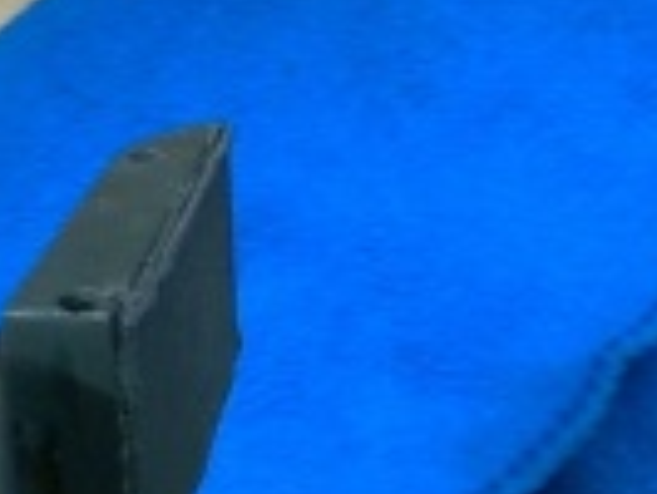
Check whether the distance from the camera to the surface at (590, 358) exceeds 7 centimetres. Write 1 for yes and 0 for no.
Answer: 1
Find the distance between the cloth at (526, 37) and the camera. Answer in cm. Round it. Reply in plain English.
Answer: The distance between the lens and the cloth at (526, 37) is 20 centimetres.
What's the camera depth reading for the surface at (461, 279)? Answer in cm. Round it. Reply in plain English.
Answer: The camera sees the surface at (461, 279) at a depth of 17 centimetres.
Depth reading at the surface at (303, 377)? Answer in cm. Round it. Reply in plain English.
Answer: The photo places the surface at (303, 377) at a depth of 17 centimetres.
camera to the surface at (476, 387) distance pls
Answer in cm. Round it. Reply in plain English.
Answer: From the lens, the surface at (476, 387) is about 16 centimetres away.
distance camera the surface at (565, 165)
Answer in cm. Round it. Reply in plain English.
Answer: The depth of the surface at (565, 165) is 18 centimetres.
